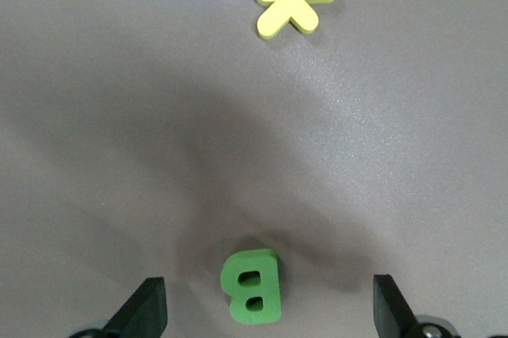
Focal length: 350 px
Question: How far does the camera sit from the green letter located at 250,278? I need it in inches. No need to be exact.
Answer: 6 in

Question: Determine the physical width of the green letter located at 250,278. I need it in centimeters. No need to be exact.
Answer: 2 cm

